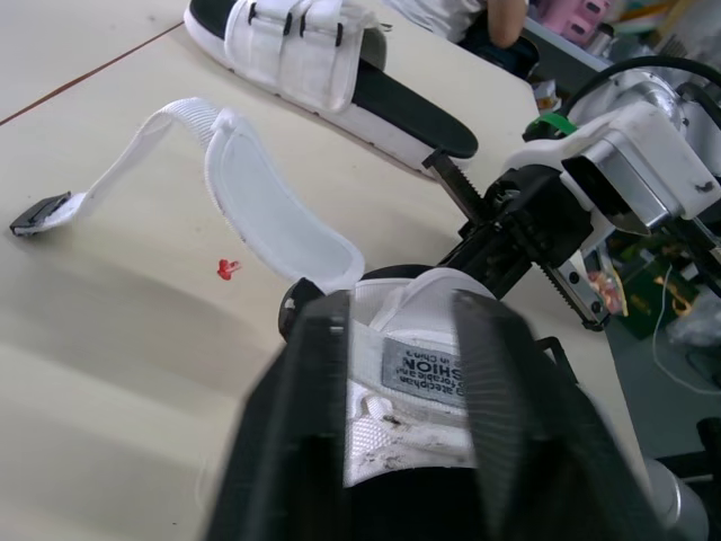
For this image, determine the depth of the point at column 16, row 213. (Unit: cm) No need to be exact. 20 centimeters
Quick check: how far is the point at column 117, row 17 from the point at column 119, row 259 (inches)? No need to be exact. 10 inches
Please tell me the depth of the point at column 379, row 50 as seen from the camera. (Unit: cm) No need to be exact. 38 centimeters
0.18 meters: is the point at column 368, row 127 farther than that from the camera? yes
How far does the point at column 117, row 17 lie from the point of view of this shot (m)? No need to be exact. 0.34 meters
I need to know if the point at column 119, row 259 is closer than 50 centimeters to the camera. yes
